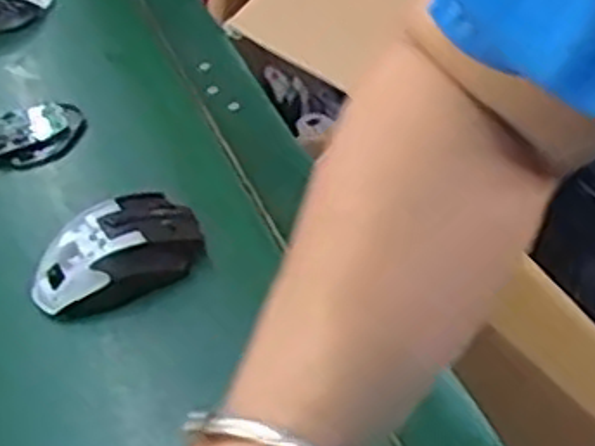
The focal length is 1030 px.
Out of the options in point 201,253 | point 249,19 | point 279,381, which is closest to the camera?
point 279,381

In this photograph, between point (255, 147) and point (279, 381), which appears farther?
point (255, 147)

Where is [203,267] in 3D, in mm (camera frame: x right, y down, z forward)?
(-63, 29, 691)

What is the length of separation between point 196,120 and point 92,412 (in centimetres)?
28.1

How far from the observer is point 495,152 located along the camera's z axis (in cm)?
33.3

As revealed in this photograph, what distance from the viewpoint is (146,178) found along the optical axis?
74.9 cm

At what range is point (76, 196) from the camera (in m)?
0.750

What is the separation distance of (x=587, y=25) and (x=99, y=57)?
0.739m

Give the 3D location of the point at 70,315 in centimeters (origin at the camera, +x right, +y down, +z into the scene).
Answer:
(-14.9, 6.0, 67.9)

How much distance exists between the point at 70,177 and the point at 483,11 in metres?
0.556

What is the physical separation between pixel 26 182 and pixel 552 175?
515 millimetres

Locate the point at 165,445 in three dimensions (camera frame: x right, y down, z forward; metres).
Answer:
(-0.076, 0.128, 0.600)

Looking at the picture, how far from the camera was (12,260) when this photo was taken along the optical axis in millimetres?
733

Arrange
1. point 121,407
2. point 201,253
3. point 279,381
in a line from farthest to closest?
point 201,253 → point 121,407 → point 279,381

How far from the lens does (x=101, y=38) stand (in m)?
0.967

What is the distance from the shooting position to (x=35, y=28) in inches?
38.02

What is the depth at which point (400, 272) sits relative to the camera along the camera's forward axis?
11.36 inches

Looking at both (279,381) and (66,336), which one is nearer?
(279,381)

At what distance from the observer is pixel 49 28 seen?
96.7 cm

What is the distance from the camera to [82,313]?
678mm

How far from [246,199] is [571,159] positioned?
1.290ft

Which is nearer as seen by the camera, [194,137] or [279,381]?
[279,381]

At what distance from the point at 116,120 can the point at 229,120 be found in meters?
0.102
